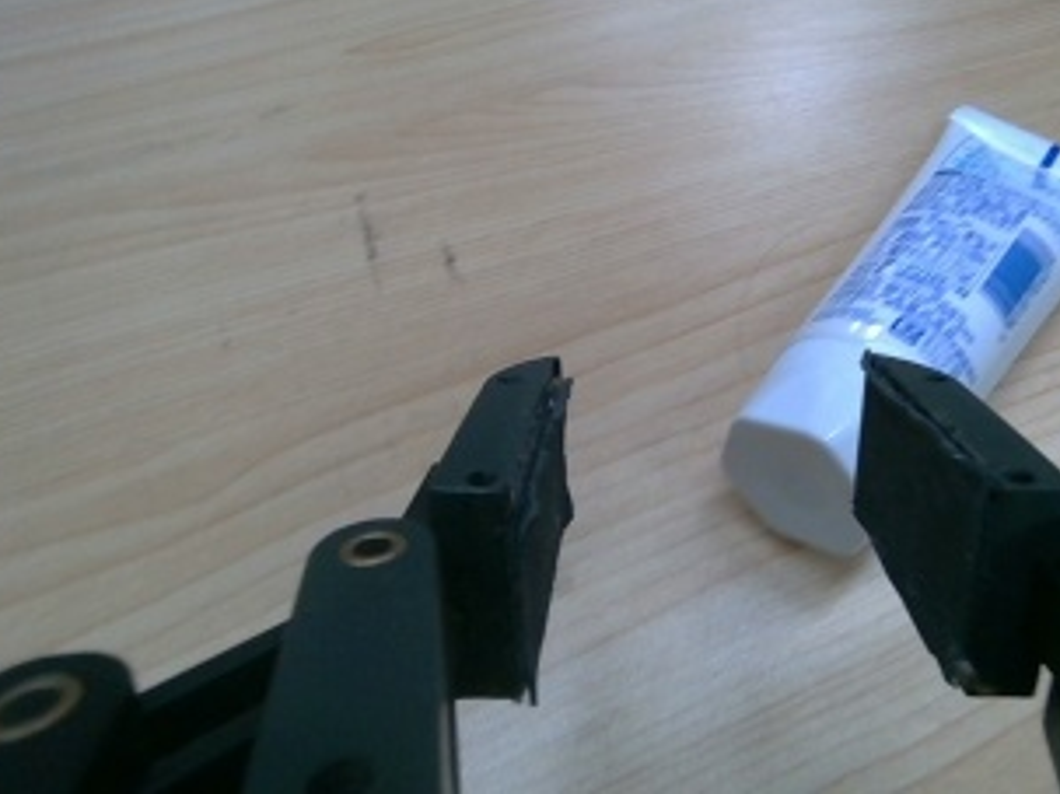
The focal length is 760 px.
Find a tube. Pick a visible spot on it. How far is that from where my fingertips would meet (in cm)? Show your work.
Where the fingertips would meet: pixel (698, 424), depth ≈ 11.4 cm
Tube: pixel (942, 306), depth ≈ 15.9 cm
Forward = object depth - fingertip depth = 15.9 - 11.4 = 4.5 cm
Right of the fingertips ≈ 5.5 cm
Down from the fingertips ≈ -2.2 cm
Total distance = √(forward² + right² + down²) = √(4.5² + 5.5² + (-2.2)²) = 7.4 cm
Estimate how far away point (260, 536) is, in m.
0.172
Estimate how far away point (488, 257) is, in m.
0.220
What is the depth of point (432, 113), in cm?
25.8
